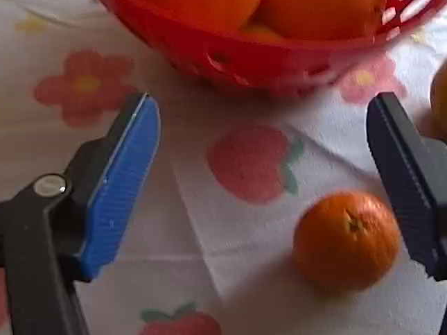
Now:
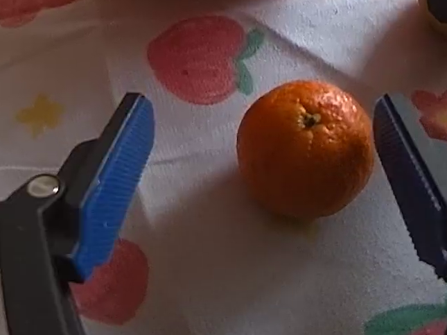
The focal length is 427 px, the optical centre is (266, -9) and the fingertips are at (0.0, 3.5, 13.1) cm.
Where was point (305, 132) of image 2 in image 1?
[351, 235]
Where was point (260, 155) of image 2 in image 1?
[314, 251]
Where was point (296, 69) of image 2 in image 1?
[332, 173]
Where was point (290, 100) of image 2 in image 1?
[338, 210]
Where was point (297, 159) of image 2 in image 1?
[346, 254]
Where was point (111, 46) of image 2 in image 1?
[175, 152]
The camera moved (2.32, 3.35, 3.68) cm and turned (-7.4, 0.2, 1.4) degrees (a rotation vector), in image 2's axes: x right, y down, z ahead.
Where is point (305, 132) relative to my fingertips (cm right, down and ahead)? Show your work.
Match in image 1: (351, 235)
Lens distortion: too large to triangulate
Estimated depth: about 11.8 cm
Right of the camera: about 1.1 cm
Down from the camera: about 4.1 cm
Offset = (right, down, depth) - fingertips = (1.1, 4.1, 11.8) - (0.0, 3.5, 13.1) = (1.1, 0.6, -1.3) cm
If I closed now, would that point be between the fingertips? yes
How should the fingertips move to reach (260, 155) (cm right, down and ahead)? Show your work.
Match in image 1: (314, 251)
Lens distortion: too large to triangulate
Estimated depth: about 12.0 cm
Right of the camera: about -0.2 cm
Down from the camera: about 4.9 cm
Offset = (right, down, depth) - fingertips = (-0.2, 4.9, 12.0) - (0.0, 3.5, 13.1) = (-0.2, 1.4, -1.1) cm
If I closed now, would that point be between the fingertips? maybe
